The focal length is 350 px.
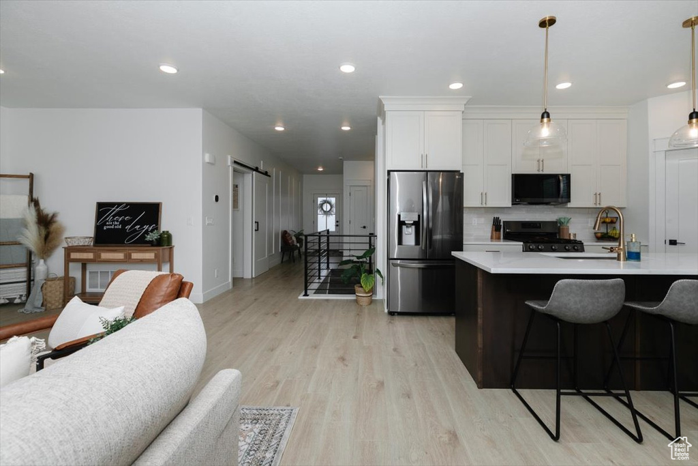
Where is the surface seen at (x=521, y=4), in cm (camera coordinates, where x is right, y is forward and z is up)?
(122, 245, 161)

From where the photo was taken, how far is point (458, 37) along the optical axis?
289 cm

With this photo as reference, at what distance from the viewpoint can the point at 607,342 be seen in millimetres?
2414

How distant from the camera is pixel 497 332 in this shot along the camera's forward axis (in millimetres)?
2439

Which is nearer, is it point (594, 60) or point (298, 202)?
point (594, 60)

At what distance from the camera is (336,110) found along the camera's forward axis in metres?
4.80

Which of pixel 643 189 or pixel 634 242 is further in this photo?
pixel 643 189

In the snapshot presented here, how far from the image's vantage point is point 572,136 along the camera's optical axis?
477 centimetres

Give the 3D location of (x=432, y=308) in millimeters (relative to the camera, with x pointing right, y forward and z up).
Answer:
(1014, 4230, -919)

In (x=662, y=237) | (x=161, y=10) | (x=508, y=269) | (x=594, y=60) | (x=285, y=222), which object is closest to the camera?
(x=508, y=269)

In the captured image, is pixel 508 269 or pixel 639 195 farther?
pixel 639 195

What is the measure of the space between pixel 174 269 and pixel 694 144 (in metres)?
5.42

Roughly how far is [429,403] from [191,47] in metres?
3.41

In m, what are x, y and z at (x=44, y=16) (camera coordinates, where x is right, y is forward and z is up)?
(-2.28, 2.61, 1.62)

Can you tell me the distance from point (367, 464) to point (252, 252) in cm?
555

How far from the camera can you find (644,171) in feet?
14.6

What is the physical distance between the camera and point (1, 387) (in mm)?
705

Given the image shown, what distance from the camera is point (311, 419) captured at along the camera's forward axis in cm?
204

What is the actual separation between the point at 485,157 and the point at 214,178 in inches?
152

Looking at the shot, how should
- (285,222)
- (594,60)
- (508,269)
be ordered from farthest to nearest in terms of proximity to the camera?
1. (285,222)
2. (594,60)
3. (508,269)

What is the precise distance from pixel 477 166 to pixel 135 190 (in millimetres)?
4686

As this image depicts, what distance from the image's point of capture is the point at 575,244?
4340 mm

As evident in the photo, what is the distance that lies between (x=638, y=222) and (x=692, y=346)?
2.81 meters
